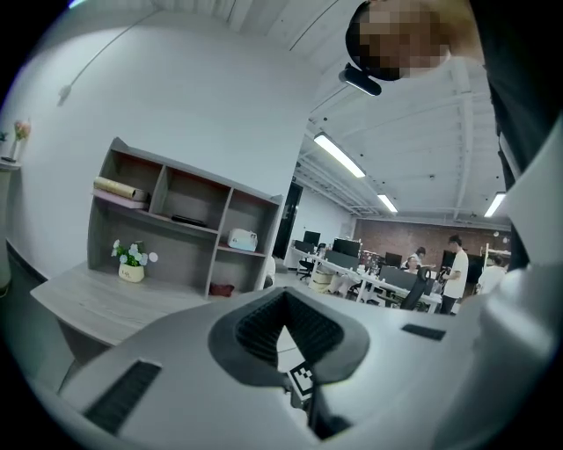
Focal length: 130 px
Please report the distance between the lens and the surface at [393, 256]. Answer in m. Return JSON.
Answer:
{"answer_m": 3.3}
How far is the surface at [313, 243] beyond the surface at [179, 301] as seen from the camera in m? Return JSON.
Answer:
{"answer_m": 2.8}
What's the camera depth reading for the surface at [318, 192] in m? Return JSON.
Answer:
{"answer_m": 3.9}
How far is the surface at [392, 280] from the surface at [318, 192] in m? Return JSON.
Answer:
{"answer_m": 3.0}
Does the surface at [244, 193] or the surface at [392, 280] sit farther from the camera? Return JSON.
Answer:
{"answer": "surface at [392, 280]"}
Please verify whether the lens is less than 0.4 m from the surface at [296, 105]. Return JSON.
Answer:
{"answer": false}
